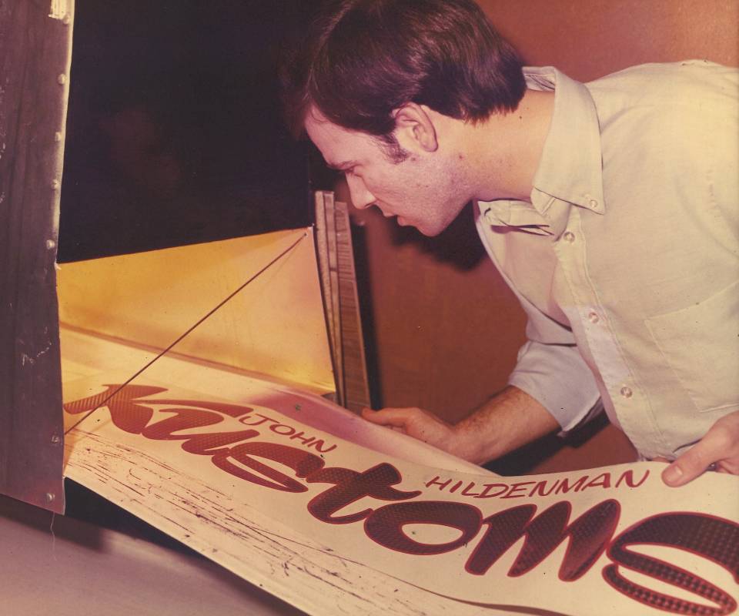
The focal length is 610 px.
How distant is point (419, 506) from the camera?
0.66 metres

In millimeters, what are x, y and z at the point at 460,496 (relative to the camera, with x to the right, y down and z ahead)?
(100, 206, 670)

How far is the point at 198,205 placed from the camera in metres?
0.81

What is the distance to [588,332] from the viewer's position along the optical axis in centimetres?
81

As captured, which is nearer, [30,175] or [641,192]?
[30,175]

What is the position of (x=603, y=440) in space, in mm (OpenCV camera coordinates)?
(402, 228, 1055)

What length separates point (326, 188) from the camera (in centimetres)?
102

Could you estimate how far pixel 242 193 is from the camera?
0.87 metres

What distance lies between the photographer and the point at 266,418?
0.85 metres

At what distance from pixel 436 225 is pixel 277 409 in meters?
0.35

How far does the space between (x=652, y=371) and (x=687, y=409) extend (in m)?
0.06

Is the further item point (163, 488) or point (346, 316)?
point (346, 316)

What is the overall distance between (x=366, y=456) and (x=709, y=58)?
0.63 m

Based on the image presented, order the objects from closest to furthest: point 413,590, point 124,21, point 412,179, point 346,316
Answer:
1. point 413,590
2. point 124,21
3. point 412,179
4. point 346,316

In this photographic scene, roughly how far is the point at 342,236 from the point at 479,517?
1.70 feet

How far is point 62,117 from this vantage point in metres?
0.57

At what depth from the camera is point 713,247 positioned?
27.6 inches

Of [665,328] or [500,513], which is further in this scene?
[665,328]

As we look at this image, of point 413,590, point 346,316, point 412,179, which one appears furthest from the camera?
point 346,316

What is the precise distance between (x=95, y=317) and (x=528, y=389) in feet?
2.24

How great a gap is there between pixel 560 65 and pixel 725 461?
57 cm

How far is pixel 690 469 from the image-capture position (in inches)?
22.1

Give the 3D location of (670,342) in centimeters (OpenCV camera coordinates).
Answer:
(37, 4, 75)
